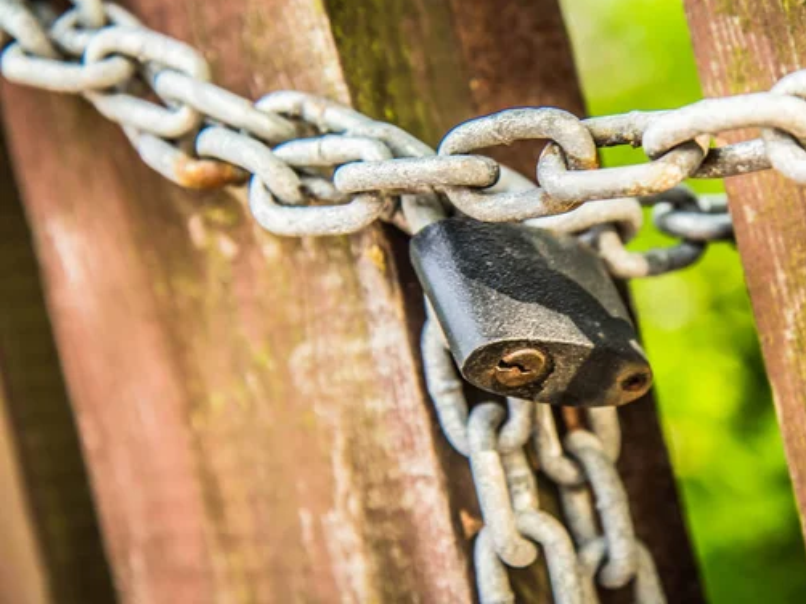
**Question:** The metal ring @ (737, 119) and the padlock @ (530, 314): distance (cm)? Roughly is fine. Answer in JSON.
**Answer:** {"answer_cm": 7}

